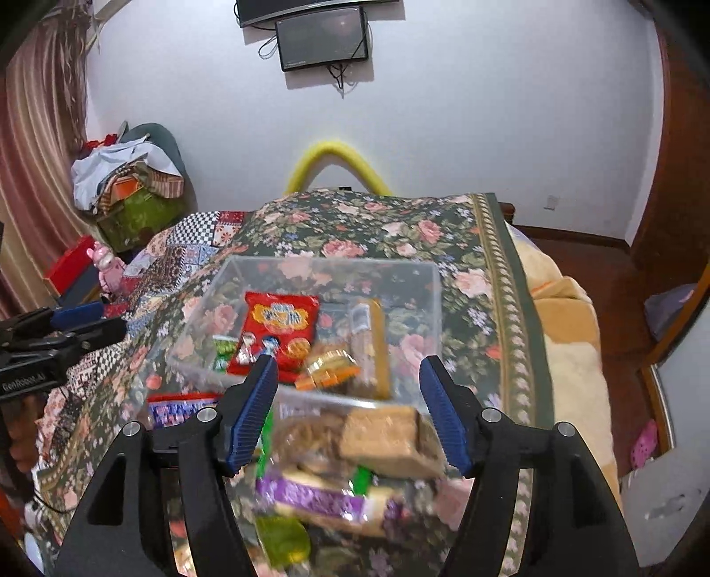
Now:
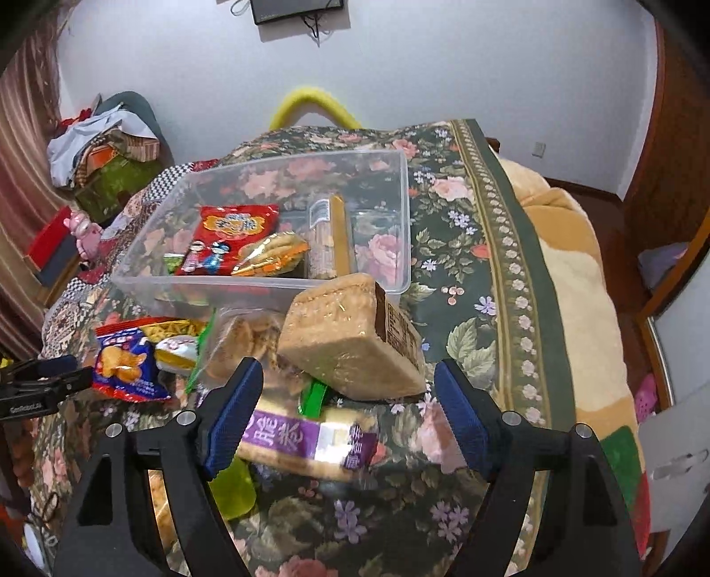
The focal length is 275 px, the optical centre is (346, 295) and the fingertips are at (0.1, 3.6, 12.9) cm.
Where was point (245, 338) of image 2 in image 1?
[307, 437]
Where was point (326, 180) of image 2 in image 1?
[359, 268]
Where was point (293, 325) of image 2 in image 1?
[353, 437]
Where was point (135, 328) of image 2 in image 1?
[185, 402]
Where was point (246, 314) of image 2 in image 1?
[307, 418]
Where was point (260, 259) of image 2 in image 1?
[319, 375]
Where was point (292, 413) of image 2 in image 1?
[344, 491]
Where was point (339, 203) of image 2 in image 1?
[378, 311]
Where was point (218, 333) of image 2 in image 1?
[286, 434]
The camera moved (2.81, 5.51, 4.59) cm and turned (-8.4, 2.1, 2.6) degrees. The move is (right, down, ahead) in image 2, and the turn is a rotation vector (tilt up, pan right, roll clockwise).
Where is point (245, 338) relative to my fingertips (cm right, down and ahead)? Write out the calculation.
Same point in image 1: (307, 437)
Lens distortion: large, but it mostly cancels out here
Corrected for the turn = (307, 437) rotated by (8.4, -2.1, -2.6) degrees = (305, 392)
Parallax in x = 305 - 245 = 60 px
Pixels from centre = 305 - 346 = -41 px
Depth = (focal length * move right - pixels from centre * move ahead) / parallax = (275 * 2.81 - (-41) * 4.59) / 60 = (772.75 - (-188.19)) / 60 = 960.94 / 60 = 16.0 cm
Right of the camera ~ -6.3 cm
Down from the camera ~ 2.7 cm
From the fingertips = (right, down, depth) - fingertips = (-6.3, 2.7, 16.0) - (0.1, 3.6, 12.9) = (-6.4, -0.9, 3.1) cm
Between the fingers? no
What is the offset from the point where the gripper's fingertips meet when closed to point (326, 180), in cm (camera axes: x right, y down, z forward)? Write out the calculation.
Same point in image 1: (359, 268)
Lens distortion: too large to triangulate
Depth ~ 26.2 cm
Right of the camera ~ -2.1 cm
Down from the camera ~ -11.6 cm
From the fingertips = (right, down, depth) - fingertips = (-2.1, -11.6, 26.2) - (0.1, 3.6, 12.9) = (-2.2, -15.2, 13.3) cm
Between the fingers? no
